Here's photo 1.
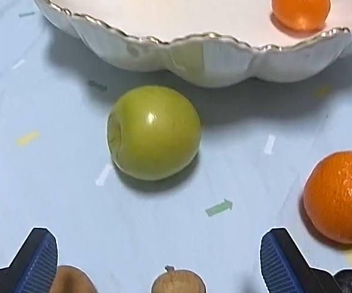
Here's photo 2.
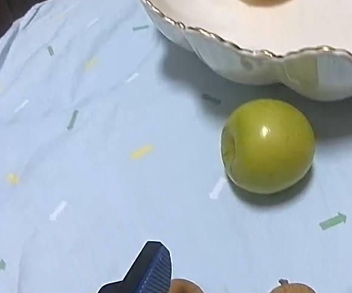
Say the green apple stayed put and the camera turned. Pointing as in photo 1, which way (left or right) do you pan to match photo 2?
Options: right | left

left

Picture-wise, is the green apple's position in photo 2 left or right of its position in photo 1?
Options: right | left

right

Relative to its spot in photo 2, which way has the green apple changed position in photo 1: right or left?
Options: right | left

left

